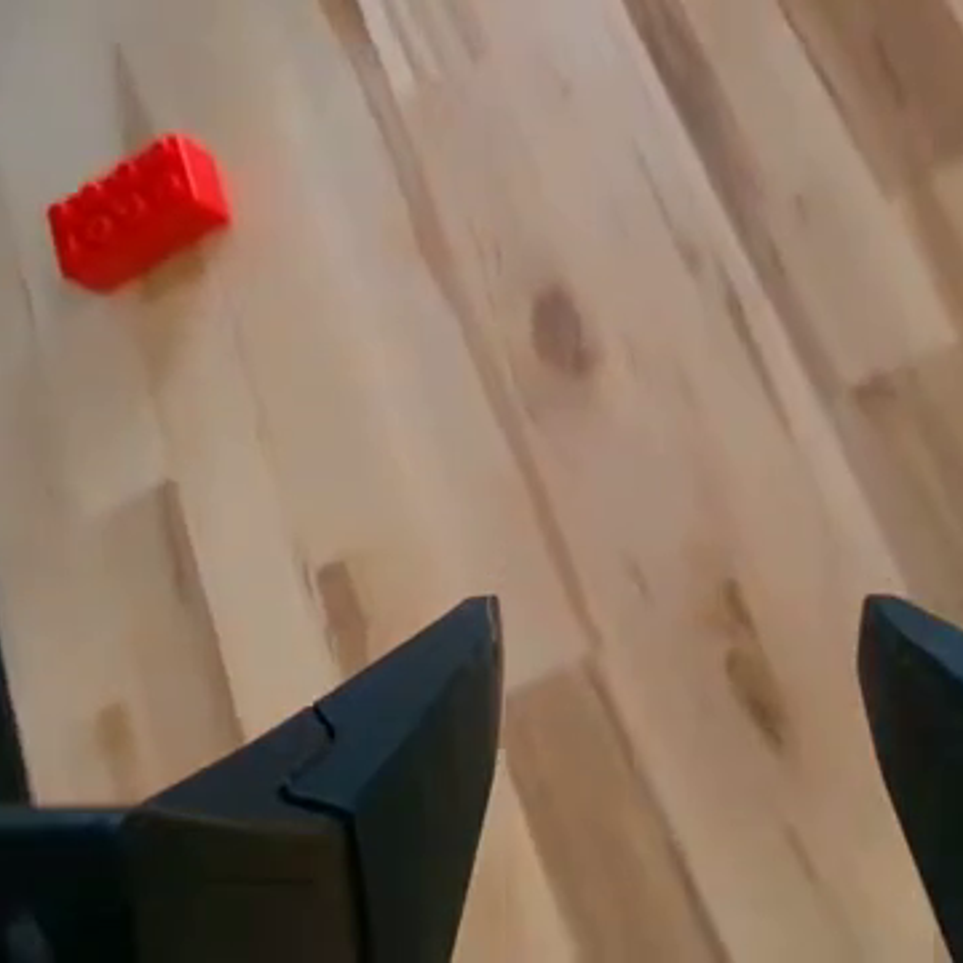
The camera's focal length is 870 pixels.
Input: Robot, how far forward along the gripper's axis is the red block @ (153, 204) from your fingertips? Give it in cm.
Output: About 23.2cm
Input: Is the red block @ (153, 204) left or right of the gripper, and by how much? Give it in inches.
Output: 7.0in to the left
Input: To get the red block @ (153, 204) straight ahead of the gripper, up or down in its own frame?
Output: Up
